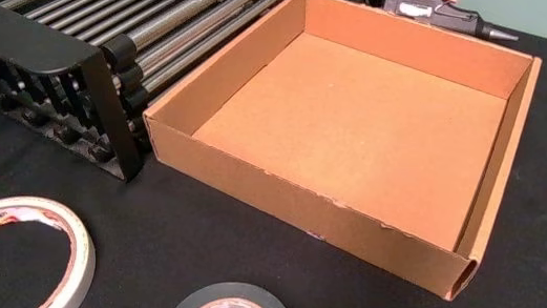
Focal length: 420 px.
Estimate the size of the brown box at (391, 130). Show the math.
Physical size ≈ 20.1 cm
Opposite edges: (222, 48), (504, 185)
Apparent size = √((504 - 222)² + (185 - 48)²) = 314 px
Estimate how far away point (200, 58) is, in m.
0.28
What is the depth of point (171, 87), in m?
0.27
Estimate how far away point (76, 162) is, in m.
0.27
